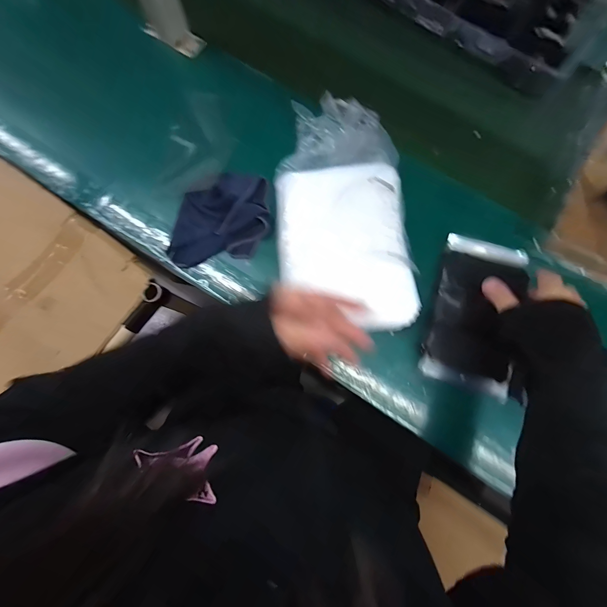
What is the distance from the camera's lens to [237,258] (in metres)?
0.414

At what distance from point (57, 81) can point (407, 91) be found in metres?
0.853

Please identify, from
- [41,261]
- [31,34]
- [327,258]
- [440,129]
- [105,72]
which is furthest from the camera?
[105,72]

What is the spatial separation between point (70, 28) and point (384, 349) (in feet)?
3.170

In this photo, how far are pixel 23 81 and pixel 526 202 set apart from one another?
3.574ft

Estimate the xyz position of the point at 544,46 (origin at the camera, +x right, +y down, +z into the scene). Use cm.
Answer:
(36.9, -39.5, 43.7)

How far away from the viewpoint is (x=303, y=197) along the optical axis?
1.239 ft

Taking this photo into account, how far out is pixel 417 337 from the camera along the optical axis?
383 millimetres

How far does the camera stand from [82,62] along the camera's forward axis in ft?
2.369

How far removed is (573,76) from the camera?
44.9cm

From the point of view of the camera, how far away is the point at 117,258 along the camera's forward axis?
1.509ft

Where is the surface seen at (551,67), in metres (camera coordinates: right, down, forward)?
(0.382, -0.363, 0.437)

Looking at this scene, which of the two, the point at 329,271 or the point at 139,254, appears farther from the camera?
the point at 139,254

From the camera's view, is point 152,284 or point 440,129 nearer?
point 152,284

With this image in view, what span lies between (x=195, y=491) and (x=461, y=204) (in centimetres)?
57.1

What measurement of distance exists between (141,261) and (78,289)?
113 mm

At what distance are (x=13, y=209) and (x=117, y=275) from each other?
24.5 centimetres

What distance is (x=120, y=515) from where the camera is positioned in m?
0.149

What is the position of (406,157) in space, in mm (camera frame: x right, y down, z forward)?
(191, -271, 529)

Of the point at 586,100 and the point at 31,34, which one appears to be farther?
the point at 31,34

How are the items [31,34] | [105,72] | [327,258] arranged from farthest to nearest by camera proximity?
[105,72] → [31,34] → [327,258]

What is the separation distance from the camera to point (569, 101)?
440mm

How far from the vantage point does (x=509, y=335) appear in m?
0.356
